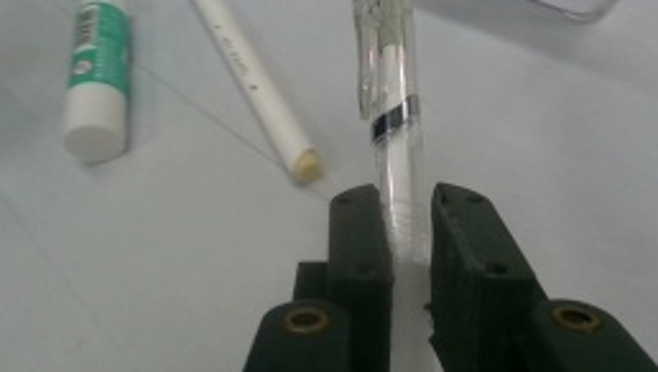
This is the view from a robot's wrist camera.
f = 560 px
What is the depth value of point (128, 220)? Measure in m.
~0.237 meters

What's the distance from my viewpoint to point (365, 345)? Measure in m.
~0.074 meters

is point (187, 350) further away than 0.3 meters from cam
No

Which one is more distant from the lens: point (220, 42) or point (113, 347)?
Point (220, 42)

